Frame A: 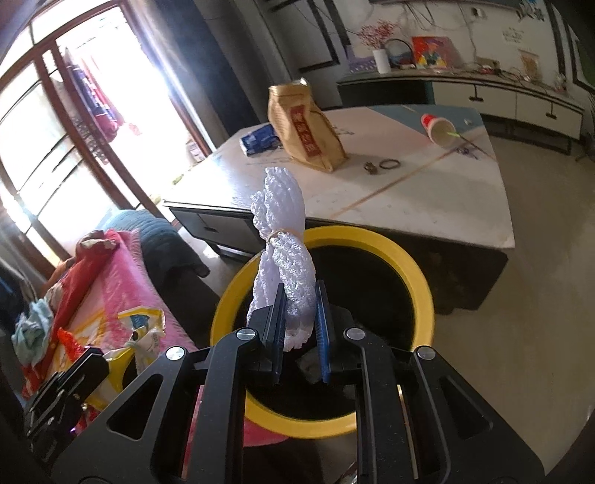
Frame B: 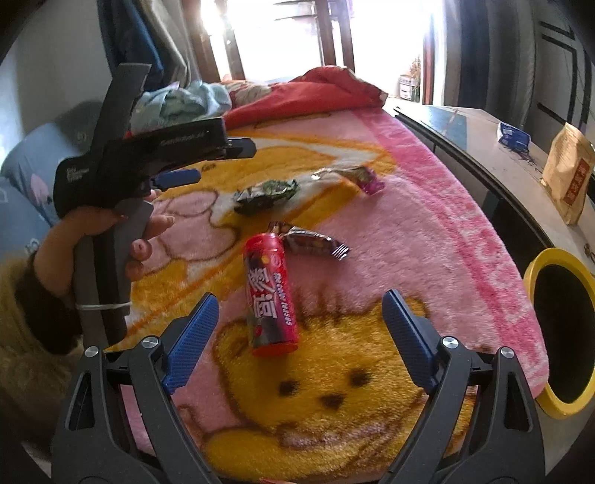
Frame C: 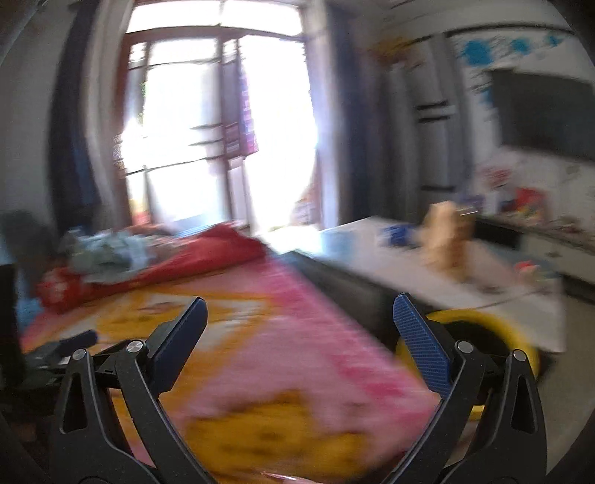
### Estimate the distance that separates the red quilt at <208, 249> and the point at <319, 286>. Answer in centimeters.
60.4 cm

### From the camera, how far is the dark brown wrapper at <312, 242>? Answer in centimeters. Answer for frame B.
Around 19.3 cm.

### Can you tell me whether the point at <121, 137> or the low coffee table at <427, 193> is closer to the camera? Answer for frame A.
The nearer one is the low coffee table at <427, 193>.

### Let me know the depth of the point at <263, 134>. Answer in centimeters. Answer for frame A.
The point at <263, 134> sits about 88.0 cm away.

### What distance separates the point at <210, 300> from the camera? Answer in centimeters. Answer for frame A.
That's 87.5 cm.

